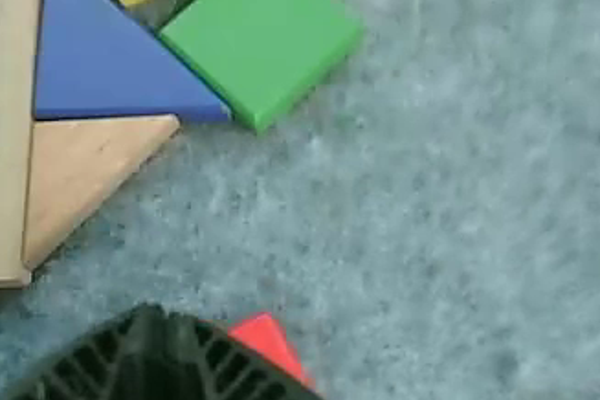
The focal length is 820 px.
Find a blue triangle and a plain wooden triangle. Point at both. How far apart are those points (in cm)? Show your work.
Blue triangle: pixel (98, 54), depth ~ 19.8 cm
Plain wooden triangle: pixel (79, 175), depth ~ 18.9 cm
Offset in the image plane ~ 2.9 cm
Depth offset = 19.8 - 18.9 = 0.9 cm
Distance = sqrt(offset in the image plane**2 + depth offset**2) = sqrt(2.9**2 + 0.9**2) = 3.0 cm
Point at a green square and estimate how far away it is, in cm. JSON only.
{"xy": [263, 35], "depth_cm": 19.3}
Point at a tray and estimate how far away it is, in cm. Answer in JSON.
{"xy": [11, 63], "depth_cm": 20.1}
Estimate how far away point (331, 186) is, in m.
0.190
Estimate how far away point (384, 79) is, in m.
0.197
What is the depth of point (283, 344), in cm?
17.2
